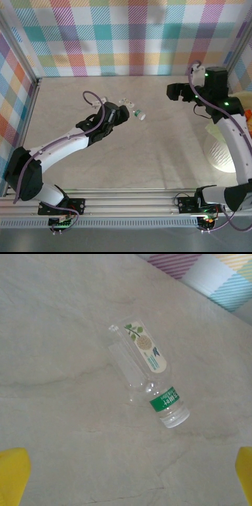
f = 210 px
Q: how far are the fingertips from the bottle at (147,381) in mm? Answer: 198
